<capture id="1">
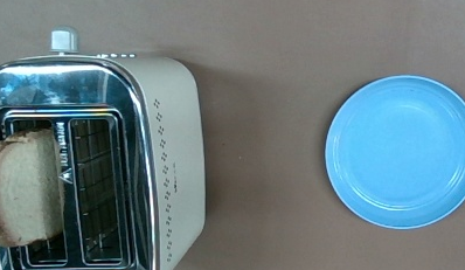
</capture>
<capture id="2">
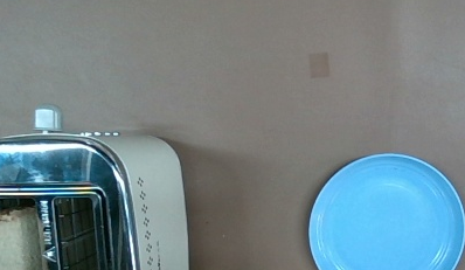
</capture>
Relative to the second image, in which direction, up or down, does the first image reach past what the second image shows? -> down
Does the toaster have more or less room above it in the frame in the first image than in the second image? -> less
